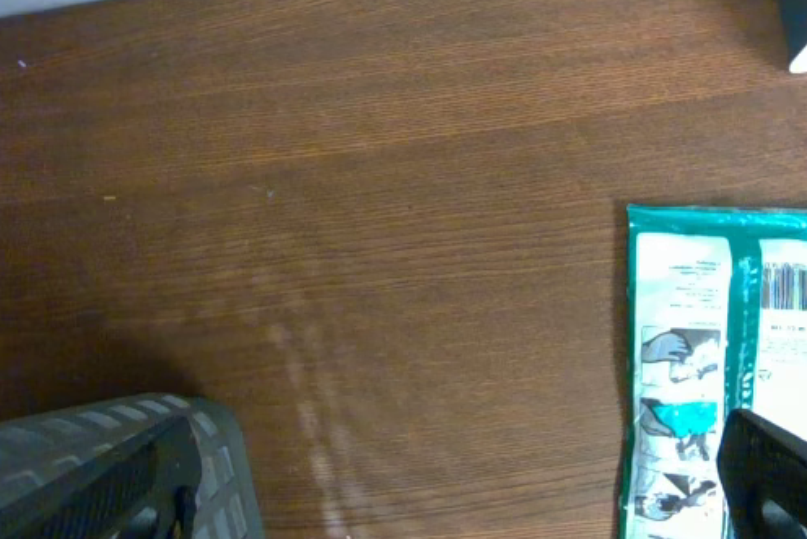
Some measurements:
[request] How far must the jaws travel forward to reach the level of the green packet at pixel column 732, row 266?
[reply] Approx. 9.3 in.
[request] How far must the jaws travel forward to reach the level of the barcode?
[reply] Approx. 9.0 in.
[request] Estimate how far the barcode sits to the left or right of the gripper tips.
[reply] 8.4 in to the right, roughly.
